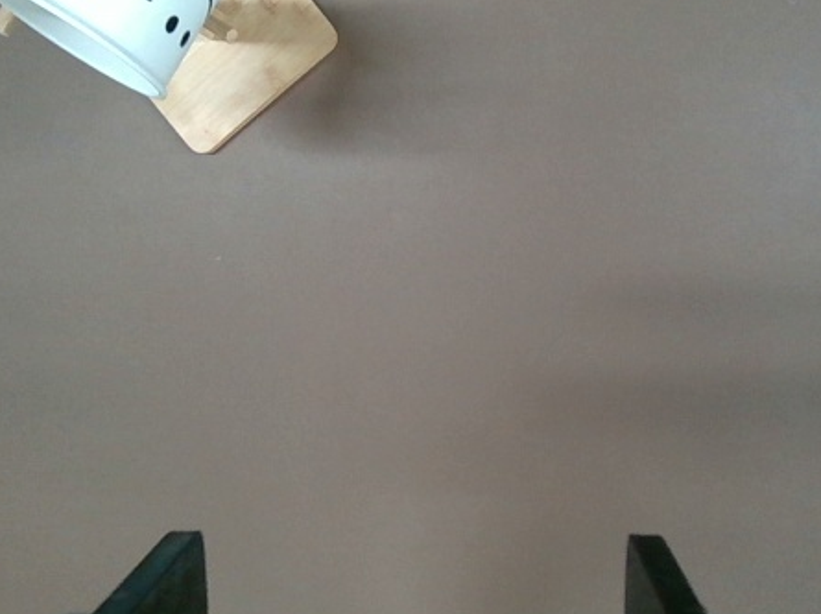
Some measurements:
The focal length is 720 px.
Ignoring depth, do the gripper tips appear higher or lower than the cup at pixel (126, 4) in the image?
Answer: Lower
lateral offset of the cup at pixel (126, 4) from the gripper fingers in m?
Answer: Left: 0.145 metres
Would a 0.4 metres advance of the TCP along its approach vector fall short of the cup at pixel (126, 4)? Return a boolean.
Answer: False
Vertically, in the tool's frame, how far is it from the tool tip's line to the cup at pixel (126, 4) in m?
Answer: Up: 0.185 metres
